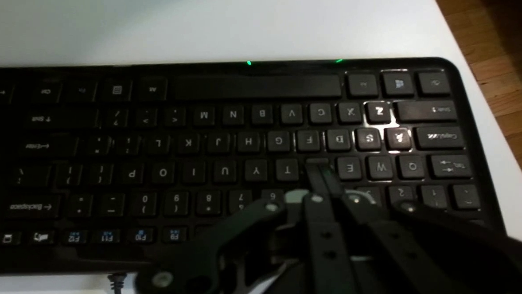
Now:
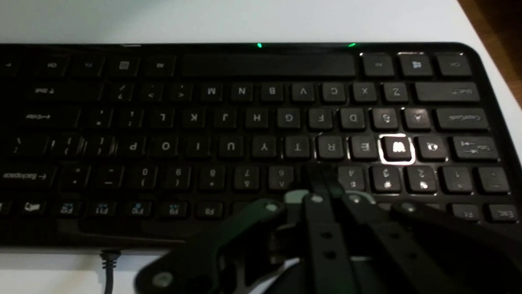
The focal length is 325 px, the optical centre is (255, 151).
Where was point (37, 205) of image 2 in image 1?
[46, 235]
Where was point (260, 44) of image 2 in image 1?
[249, 62]
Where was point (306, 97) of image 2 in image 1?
[295, 119]
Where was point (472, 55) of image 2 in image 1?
[451, 72]
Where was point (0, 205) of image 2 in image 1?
[10, 237]
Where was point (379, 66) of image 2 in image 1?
[364, 85]
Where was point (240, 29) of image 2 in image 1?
[229, 45]
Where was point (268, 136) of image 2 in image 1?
[260, 159]
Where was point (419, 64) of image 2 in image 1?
[402, 83]
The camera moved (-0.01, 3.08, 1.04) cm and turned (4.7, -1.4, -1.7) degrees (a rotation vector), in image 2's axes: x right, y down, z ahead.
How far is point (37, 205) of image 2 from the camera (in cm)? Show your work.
Same point in image 1: (46, 235)
Lens distortion: small
Without the rotation = (46, 235) rotated by (-4.7, 1.4, 1.7) degrees = (49, 256)
Parallax in y = 256 - 205 = 51 px
Pixels from centre = 256 - 151 = 105 px
Depth = (focal length * move down - pixels from centre * move ahead) / parallax = (325 * 3.08 - 105 * 1.04) / 51 = (1001 - 109.2) / 51 = 891.8 / 51 = 17.5 cm
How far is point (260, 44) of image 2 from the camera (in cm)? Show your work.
Same point in image 1: (249, 62)
Lens distortion: small
Without the rotation = (249, 62) rotated by (-4.7, 1.4, 1.7) degrees = (259, 90)
Parallax in y = 90 - 44 = 46 px
Pixels from centre = 90 - 151 = -61 px
Depth = (focal length * move down - pixels from centre * move ahead) / parallax = (325 * 3.08 - (-61) * 1.04) / 46 = (1001 - (-63.44)) / 46 = 1064.44 / 46 = 23.1 cm
